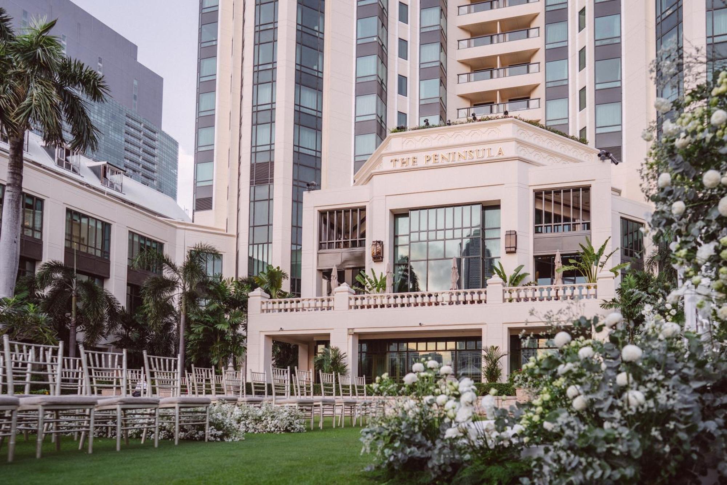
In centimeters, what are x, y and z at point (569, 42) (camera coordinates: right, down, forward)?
(1194, -1159, 4178)

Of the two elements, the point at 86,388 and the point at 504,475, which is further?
the point at 86,388

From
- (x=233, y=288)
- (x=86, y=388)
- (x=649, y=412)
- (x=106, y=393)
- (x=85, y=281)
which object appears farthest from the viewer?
(x=233, y=288)

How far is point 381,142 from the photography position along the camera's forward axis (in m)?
43.0

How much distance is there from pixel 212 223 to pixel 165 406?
115ft

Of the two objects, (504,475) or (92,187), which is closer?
(504,475)

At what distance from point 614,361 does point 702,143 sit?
1.57 meters

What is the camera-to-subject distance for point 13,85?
60.2 feet

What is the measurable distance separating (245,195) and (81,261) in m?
11.2

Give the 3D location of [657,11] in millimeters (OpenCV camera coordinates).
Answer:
(14804, -11623, 36406)

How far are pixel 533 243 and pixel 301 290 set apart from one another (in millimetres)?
10578

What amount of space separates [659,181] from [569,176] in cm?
2449

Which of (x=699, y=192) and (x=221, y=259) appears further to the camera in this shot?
(x=221, y=259)

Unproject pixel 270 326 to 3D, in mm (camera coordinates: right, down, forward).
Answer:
(-3604, 3257, 28125)

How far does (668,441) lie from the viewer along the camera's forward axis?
14.1ft

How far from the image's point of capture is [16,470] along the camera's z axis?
20.9 feet

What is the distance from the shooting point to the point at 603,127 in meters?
38.1

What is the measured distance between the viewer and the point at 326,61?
140 ft

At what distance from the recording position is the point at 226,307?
30.1m

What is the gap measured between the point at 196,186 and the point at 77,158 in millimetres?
7039

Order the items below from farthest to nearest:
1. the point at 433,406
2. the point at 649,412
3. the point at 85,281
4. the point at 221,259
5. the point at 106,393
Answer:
the point at 221,259 → the point at 85,281 → the point at 106,393 → the point at 433,406 → the point at 649,412

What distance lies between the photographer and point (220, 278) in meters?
33.8

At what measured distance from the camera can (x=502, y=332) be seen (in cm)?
2495
